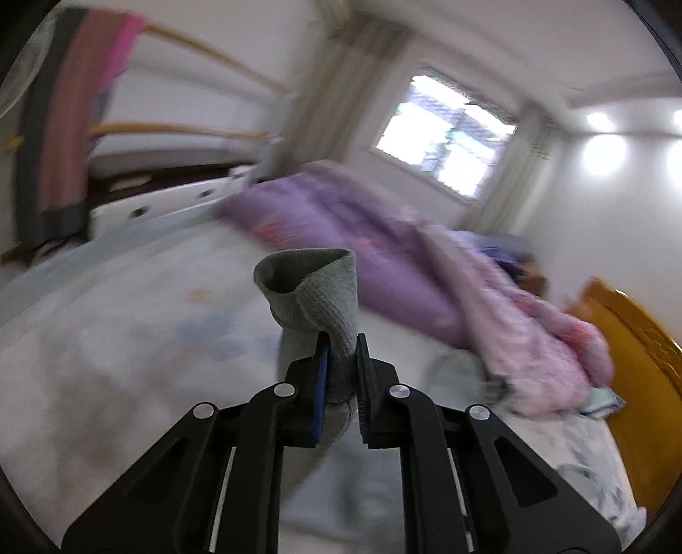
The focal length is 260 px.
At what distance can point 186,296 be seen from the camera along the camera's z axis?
382 millimetres

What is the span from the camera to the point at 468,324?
663mm

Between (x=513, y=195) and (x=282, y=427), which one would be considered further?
(x=513, y=195)

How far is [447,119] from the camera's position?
2498mm

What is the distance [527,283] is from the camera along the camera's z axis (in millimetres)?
1882

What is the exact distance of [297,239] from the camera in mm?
643

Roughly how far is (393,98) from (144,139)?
248.5 cm

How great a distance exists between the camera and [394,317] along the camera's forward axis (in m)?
0.652

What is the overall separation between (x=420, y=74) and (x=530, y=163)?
65.73 inches

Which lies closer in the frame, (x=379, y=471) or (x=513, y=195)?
(x=379, y=471)

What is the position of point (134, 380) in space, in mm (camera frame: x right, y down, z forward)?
(-255, 130, 225)

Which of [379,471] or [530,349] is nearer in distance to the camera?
[379,471]

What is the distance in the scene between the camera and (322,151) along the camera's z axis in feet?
8.643

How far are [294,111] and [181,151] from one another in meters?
1.589

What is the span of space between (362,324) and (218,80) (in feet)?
6.091

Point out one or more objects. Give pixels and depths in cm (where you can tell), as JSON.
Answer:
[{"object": "purple quilt", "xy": [341, 230], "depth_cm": 74.9}, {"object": "pink blanket", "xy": [533, 341], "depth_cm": 67.1}, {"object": "wooden door", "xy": [631, 367]}]

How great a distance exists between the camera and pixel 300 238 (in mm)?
644

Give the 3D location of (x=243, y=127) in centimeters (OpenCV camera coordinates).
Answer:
(-87.6, -130.5, 194.1)
